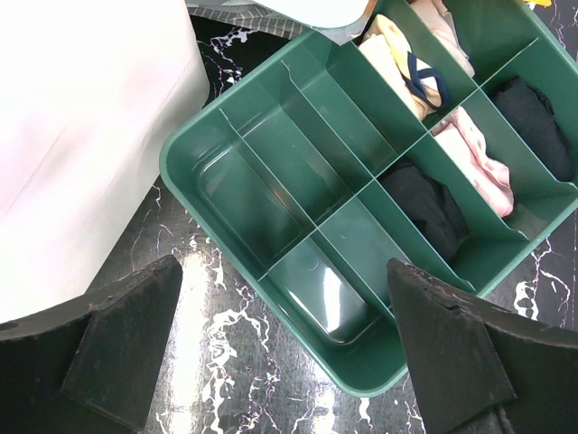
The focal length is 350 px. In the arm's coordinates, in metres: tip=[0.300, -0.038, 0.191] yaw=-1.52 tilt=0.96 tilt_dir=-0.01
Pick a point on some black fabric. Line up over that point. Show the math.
Black fabric: pixel (522, 104)
Going straight down, the gripper lands at: (270, 259)
Offset right in the picture ≈ 0.202 m
Offset up in the picture ≈ 0.131 m
Picture right, in the arm's axes = (cos(yaw), sin(yaw)) = (cos(-1.52), sin(-1.52)) = (0.051, -0.999)
Picture up, in the arm's axes = (-sin(yaw), cos(yaw)) = (0.999, 0.051)
Move = offset right × picture right + offset up × picture up = 0.202 × (0.051, -0.999) + 0.131 × (0.999, 0.051) = (0.141, -0.195) m
Goal = tip + move = (0.300, -0.038) + (0.141, -0.195) = (0.441, -0.233) m
Distance to move = √(0.141² + (-0.195)²) = 0.241 m
Lined up to begin with (within 0.02 m)? 0.241 ≥ 0.02, so no
